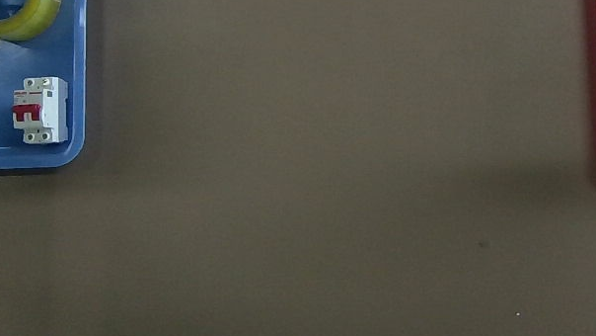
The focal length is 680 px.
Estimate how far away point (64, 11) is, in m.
0.851
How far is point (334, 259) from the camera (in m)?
0.835
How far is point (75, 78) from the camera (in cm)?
83.7
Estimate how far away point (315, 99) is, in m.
0.850
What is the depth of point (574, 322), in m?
0.819
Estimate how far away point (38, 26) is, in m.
0.837
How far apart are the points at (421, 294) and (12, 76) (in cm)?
57.9
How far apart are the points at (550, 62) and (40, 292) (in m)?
0.686
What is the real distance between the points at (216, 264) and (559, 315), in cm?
42.5
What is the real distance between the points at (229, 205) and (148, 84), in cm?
18.3
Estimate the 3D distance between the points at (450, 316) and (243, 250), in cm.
26.7
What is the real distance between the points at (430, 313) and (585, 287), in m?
0.194
